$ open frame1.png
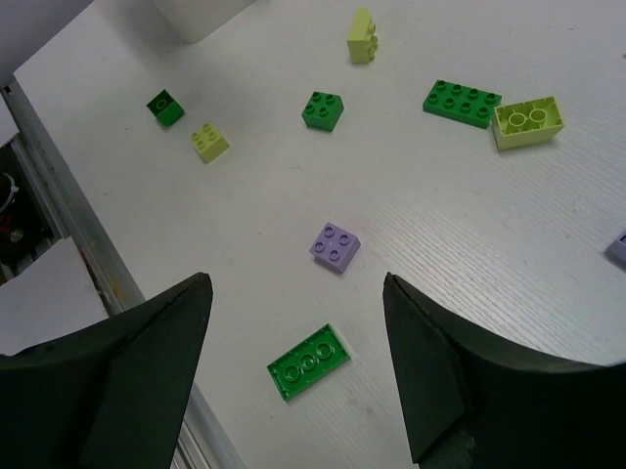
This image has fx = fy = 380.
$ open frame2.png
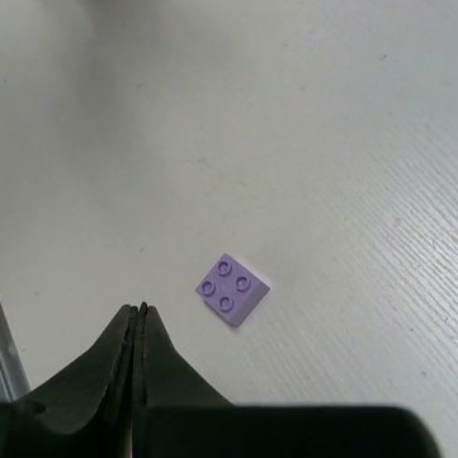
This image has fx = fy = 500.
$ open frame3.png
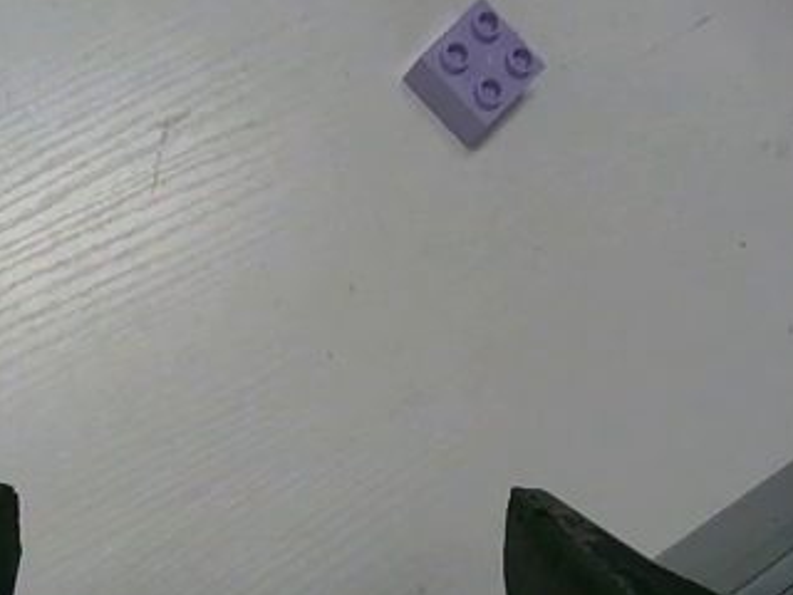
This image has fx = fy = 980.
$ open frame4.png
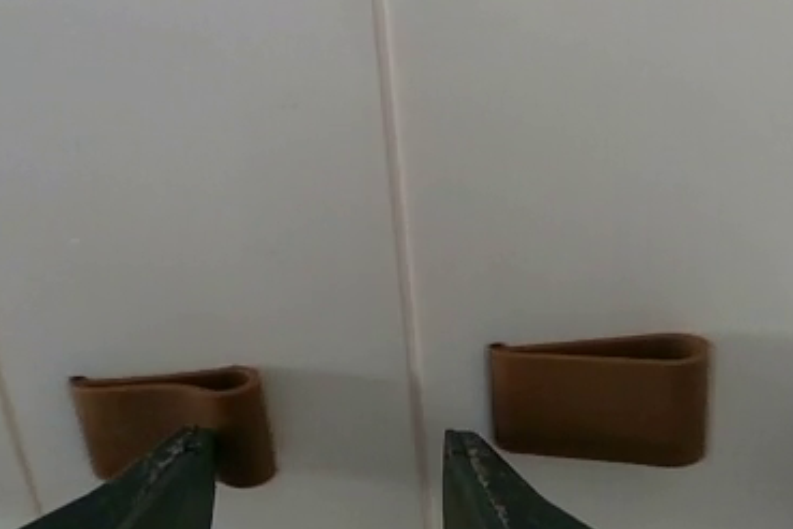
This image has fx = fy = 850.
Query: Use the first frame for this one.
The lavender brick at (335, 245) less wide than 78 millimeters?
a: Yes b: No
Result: a: Yes
